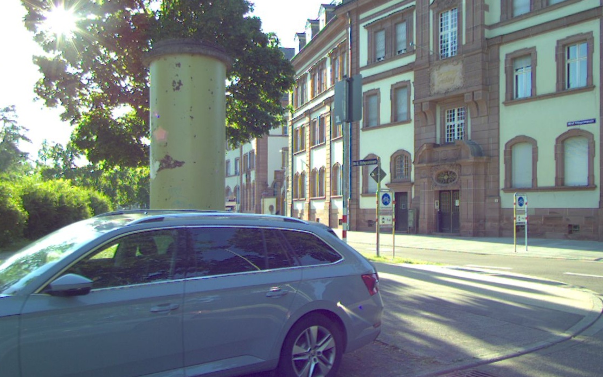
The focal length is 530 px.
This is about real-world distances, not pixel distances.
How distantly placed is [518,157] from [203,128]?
23.0 m

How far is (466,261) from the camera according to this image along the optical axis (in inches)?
622

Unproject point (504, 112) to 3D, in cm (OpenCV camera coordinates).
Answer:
(1035, -374, 2879)

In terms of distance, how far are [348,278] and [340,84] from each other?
11.0ft

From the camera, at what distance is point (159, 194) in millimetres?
9015

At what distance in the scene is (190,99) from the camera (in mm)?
9106

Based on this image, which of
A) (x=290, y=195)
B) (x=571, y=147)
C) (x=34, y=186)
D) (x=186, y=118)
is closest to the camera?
(x=186, y=118)

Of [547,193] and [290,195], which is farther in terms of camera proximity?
[290,195]

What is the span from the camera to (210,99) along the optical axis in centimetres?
939

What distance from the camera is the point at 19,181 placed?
21.3 metres

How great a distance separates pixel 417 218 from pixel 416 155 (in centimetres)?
351

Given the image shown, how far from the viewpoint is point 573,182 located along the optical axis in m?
25.9

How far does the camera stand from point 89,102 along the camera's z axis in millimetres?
17296

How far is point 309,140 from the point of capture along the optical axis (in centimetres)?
4784

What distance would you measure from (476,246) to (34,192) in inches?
723

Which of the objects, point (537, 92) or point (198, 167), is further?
point (537, 92)

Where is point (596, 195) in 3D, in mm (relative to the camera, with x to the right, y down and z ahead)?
(12948, 291, 24862)

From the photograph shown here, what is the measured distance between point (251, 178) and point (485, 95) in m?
45.1

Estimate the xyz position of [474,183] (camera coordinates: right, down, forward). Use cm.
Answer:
(915, -23, 2952)

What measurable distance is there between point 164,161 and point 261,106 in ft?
32.4

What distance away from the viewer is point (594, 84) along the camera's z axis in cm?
2536

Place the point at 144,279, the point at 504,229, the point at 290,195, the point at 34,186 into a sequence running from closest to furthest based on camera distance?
the point at 144,279, the point at 34,186, the point at 504,229, the point at 290,195

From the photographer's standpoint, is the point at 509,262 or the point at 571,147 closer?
the point at 509,262
